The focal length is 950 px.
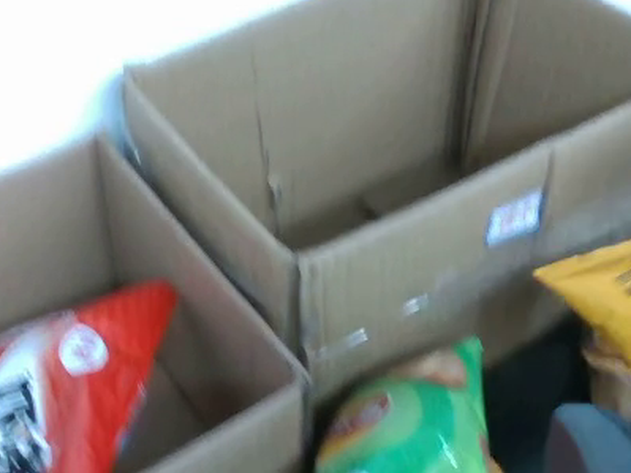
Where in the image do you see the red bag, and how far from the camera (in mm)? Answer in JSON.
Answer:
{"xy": [3, 427], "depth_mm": 421}

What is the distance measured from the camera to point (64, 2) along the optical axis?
487mm

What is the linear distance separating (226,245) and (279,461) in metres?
0.105

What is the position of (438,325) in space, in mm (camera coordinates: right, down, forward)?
(66, 48, 519)

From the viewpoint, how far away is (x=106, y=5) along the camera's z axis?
1.653 ft

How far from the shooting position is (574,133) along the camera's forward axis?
1.619ft

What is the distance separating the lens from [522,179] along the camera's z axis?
483 mm

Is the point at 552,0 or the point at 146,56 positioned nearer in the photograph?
the point at 146,56

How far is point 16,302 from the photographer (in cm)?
56.6

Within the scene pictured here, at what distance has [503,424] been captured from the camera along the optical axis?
23.20 inches

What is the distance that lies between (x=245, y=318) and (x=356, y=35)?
0.237m

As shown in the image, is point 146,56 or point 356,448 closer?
point 356,448

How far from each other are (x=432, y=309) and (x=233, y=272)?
0.359 feet

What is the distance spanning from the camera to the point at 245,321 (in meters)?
0.448

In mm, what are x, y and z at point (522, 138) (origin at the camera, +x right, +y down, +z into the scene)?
(141, -67, 667)

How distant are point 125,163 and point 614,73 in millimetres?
297

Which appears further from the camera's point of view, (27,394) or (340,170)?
(340,170)

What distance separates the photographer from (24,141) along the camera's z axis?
1.711 feet
